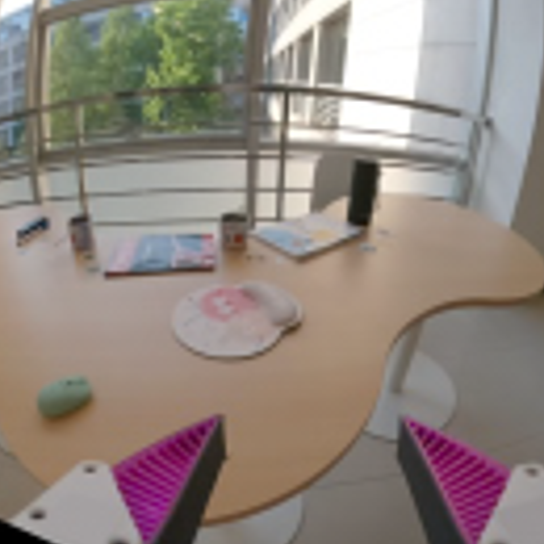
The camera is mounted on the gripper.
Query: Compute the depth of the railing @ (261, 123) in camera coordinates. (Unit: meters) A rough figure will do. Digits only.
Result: 2.1
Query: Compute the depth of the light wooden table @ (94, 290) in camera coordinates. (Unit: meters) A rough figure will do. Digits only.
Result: 0.8
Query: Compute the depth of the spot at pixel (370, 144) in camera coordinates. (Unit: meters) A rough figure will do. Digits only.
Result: 2.3
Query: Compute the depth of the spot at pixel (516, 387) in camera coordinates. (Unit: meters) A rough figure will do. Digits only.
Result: 1.4
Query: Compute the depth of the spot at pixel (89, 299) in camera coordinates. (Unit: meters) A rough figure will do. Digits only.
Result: 0.7
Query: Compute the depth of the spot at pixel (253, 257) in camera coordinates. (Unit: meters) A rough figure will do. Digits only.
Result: 0.9
